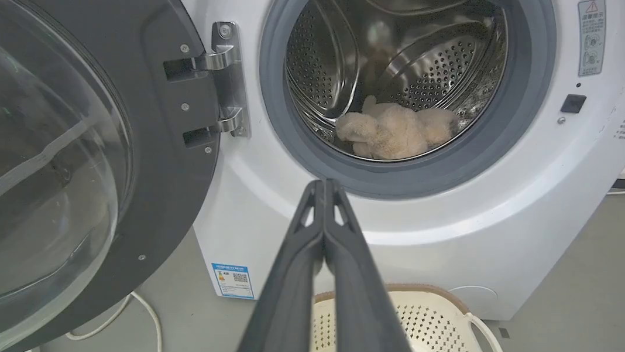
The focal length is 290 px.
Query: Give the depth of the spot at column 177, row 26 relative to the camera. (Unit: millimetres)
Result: Approx. 261 mm
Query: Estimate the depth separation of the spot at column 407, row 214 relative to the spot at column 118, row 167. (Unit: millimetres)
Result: Approx. 156 mm
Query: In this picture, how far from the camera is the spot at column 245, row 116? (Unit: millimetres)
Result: Approx. 375 mm
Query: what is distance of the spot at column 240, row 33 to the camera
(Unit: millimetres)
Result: Approx. 322 mm
